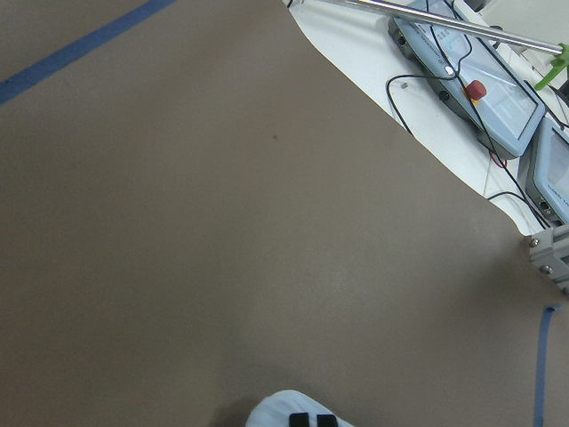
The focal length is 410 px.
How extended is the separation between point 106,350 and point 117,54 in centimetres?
17.6

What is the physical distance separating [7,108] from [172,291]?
124 millimetres

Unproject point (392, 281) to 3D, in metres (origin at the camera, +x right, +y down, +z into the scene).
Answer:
(0.075, 0.046, 0.289)

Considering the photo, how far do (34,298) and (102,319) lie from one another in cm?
3.0

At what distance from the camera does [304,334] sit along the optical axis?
23.7 centimetres

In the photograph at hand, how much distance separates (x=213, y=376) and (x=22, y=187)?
0.129m

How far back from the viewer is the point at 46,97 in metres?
0.220

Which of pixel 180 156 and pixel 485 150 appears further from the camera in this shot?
pixel 485 150

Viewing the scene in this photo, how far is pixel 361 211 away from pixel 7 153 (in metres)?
0.218

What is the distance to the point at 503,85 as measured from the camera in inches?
28.33

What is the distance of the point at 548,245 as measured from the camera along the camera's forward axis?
0.365m

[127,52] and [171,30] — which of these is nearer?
[127,52]

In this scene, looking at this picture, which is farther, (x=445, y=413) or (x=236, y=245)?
(x=445, y=413)

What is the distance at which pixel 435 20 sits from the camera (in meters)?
0.642

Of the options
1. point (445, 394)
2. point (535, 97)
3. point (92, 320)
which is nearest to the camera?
point (92, 320)

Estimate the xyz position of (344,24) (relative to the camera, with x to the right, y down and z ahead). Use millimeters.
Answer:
(87, -280, 605)

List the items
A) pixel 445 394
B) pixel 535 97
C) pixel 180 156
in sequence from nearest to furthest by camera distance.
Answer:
pixel 180 156, pixel 445 394, pixel 535 97

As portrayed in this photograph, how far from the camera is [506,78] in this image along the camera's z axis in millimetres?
740

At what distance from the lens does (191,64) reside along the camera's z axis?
281 mm

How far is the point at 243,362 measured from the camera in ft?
0.698

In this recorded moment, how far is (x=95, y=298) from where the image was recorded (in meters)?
0.191

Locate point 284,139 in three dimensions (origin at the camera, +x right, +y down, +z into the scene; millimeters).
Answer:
(-1, -55, 295)

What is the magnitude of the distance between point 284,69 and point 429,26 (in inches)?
17.83
